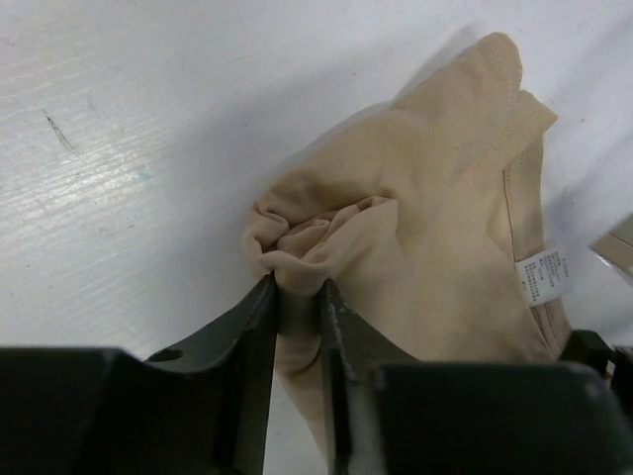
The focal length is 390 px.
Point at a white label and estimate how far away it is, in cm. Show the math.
Location: (544, 272)
Endpoints: (521, 286), (567, 267)
Span in the image = √((567 − 521)² + (286 − 267)²) = 50 px
Physical span ≈ 3.0 cm
Distance from the camera = focal length × physical span / span in the image = 390 × 3.0 / 50 = 23.4 cm
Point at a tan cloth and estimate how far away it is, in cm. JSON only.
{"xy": [416, 210], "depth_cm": 18.2}
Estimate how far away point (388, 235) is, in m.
0.172
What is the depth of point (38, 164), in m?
0.147
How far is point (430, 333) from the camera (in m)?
0.209
